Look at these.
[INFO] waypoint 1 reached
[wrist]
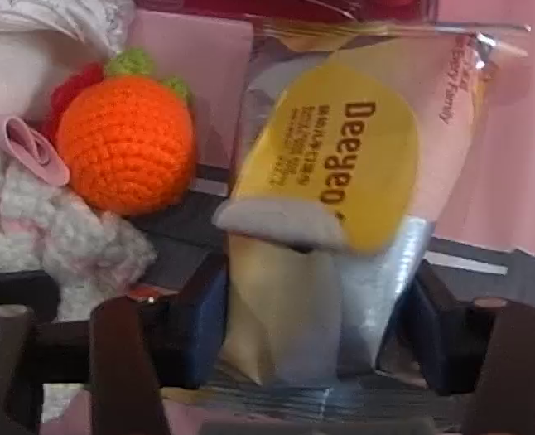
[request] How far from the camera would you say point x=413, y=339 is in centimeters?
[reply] 11.6
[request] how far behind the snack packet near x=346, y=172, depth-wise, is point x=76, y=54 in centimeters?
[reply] 6.3
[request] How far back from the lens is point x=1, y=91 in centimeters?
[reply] 17.8
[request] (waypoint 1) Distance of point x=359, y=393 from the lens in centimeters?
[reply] 12.3
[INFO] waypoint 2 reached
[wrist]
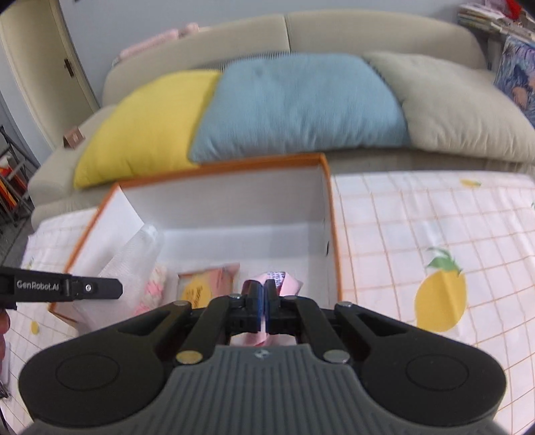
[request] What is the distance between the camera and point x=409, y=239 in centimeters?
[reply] 29.6
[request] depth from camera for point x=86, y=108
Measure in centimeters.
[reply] 206.9
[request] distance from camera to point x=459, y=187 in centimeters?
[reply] 32.7
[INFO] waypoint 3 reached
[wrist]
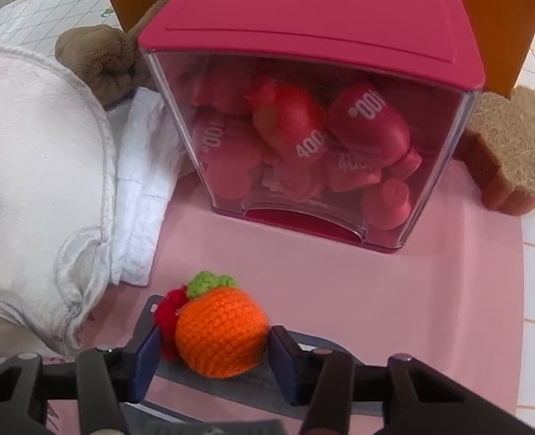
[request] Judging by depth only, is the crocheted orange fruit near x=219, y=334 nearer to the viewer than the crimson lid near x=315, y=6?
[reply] No
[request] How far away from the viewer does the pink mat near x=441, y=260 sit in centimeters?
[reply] 18.5
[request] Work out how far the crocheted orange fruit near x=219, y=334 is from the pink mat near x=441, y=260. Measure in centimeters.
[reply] 12.6
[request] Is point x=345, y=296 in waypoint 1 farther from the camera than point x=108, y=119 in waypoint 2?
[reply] No
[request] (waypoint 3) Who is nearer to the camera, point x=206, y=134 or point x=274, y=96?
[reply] point x=274, y=96
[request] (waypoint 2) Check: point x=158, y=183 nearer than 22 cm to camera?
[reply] No
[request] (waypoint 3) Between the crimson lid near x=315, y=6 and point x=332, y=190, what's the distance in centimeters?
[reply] 8.1
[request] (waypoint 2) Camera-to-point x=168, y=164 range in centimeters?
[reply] 45.4
